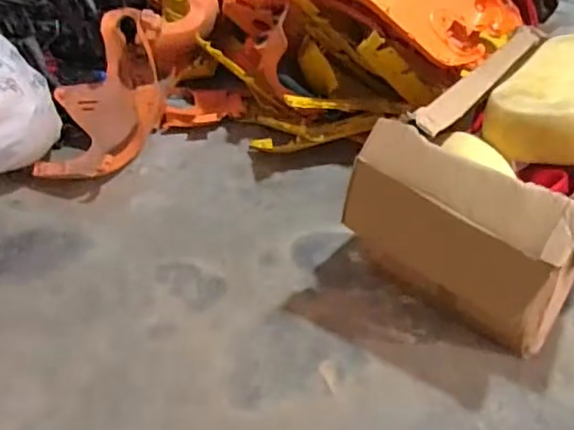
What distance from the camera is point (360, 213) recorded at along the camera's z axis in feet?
3.704

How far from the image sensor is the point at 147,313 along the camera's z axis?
1.252m

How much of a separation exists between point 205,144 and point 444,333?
2.830 ft

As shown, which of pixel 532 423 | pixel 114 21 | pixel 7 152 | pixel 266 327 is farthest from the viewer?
pixel 114 21

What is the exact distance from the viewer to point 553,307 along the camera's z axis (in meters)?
1.128

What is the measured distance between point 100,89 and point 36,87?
274 mm

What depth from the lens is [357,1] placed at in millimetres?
1407

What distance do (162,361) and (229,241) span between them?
0.328 m

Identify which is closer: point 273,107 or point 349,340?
point 349,340

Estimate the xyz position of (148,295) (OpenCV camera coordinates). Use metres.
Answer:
(-0.289, 0.169, 1.284)

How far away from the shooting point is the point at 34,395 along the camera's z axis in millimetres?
1129

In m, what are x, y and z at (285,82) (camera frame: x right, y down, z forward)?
(-0.004, -0.350, 1.542)

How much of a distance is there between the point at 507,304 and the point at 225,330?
0.564 m

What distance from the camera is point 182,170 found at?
160.0cm

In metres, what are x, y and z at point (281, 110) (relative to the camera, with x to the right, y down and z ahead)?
(-0.014, -0.293, 1.648)

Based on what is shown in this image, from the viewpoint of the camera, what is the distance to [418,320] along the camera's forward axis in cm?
126.5

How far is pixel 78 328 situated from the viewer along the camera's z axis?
122.5 centimetres

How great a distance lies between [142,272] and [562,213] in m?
0.868

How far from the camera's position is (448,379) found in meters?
1.183

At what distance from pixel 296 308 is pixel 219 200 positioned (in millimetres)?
387

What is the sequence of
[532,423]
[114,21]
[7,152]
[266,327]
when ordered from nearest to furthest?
[532,423] < [266,327] < [7,152] < [114,21]

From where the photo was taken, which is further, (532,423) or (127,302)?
(127,302)

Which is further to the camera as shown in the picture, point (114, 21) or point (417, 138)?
point (114, 21)
